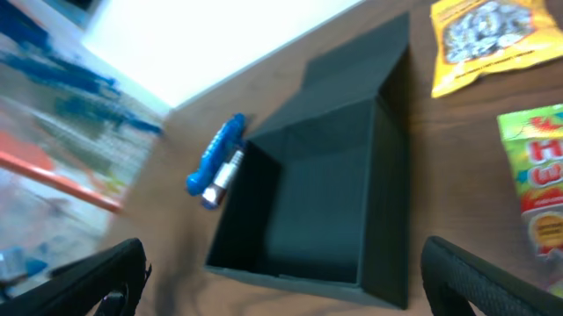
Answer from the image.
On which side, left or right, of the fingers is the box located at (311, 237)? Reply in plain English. Looks like right.
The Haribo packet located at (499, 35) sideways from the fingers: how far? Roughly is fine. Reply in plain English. 0.21 meters to the right or so.
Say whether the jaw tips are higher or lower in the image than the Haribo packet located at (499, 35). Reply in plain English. The jaw tips are lower in the image.
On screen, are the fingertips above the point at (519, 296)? Yes.
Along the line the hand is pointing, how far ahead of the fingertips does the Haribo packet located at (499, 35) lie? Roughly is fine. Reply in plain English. 0.23 meters from the fingertips.
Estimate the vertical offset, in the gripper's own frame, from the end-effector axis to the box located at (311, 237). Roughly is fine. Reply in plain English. It's 0.16 meters down.
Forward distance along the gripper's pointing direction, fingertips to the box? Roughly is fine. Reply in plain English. 0.20 meters ahead.
